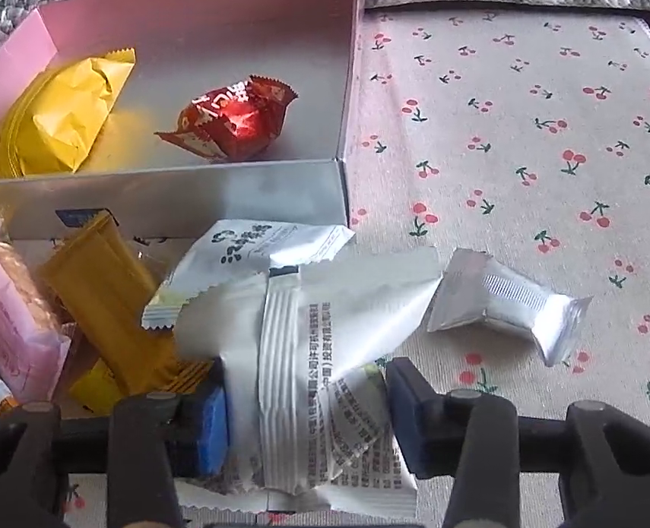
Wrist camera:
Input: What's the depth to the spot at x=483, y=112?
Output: 11 inches
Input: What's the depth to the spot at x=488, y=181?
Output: 10 inches
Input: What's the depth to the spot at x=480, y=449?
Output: 3 inches
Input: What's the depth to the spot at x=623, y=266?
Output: 9 inches
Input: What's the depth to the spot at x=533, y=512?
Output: 6 inches
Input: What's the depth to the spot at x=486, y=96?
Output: 12 inches
